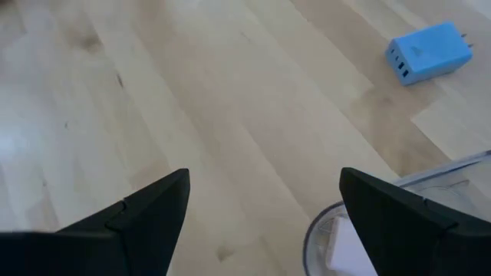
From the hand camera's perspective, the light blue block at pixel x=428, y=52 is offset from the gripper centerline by forty-eight millimetres up.
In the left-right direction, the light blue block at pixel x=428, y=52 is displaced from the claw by one hundred sixty-seven millimetres right.
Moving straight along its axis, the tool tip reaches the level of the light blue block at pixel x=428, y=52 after one hundred fifty-seven millimetres.
